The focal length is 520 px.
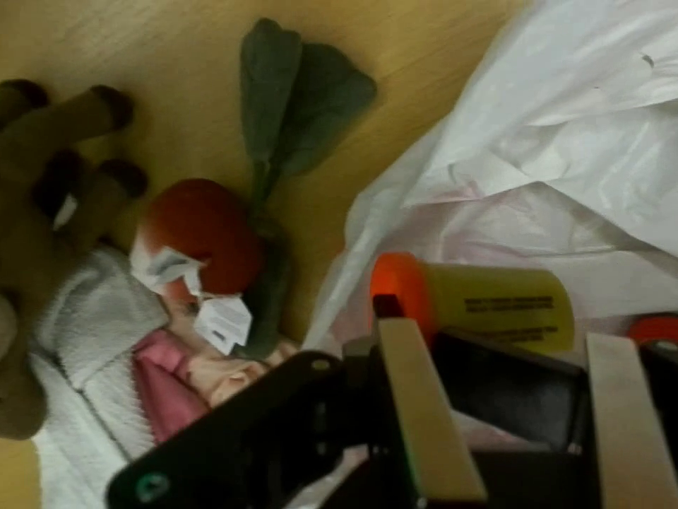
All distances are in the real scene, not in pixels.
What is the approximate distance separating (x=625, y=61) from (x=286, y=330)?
259 millimetres

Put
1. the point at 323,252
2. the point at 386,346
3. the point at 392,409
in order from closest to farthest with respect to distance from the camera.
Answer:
the point at 392,409 < the point at 386,346 < the point at 323,252

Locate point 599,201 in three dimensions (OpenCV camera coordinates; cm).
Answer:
(13.9, -2.8, 28.4)

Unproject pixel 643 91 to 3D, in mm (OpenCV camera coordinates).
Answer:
(148, -80, 261)

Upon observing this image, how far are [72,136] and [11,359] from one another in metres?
0.14

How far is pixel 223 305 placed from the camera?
13.64 inches

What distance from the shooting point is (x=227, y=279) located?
0.987 feet

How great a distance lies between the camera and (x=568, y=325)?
0.17 meters

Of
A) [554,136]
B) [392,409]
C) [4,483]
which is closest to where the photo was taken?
[392,409]

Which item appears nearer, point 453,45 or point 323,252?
point 453,45

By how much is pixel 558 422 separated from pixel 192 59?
0.31 metres

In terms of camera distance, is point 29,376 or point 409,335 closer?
point 409,335

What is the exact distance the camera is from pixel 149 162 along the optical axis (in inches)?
14.03

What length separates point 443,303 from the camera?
0.16 m

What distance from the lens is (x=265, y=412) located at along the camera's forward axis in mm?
98

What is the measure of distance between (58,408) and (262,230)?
7.16 inches

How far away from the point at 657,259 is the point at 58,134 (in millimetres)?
354

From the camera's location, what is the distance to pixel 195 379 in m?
0.37

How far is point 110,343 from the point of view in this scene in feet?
1.11

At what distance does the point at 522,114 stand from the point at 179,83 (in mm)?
214

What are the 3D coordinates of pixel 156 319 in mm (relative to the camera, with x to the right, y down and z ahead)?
(-126, 45, 352)

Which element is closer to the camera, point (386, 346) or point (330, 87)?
point (386, 346)

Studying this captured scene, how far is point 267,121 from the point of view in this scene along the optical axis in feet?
0.99
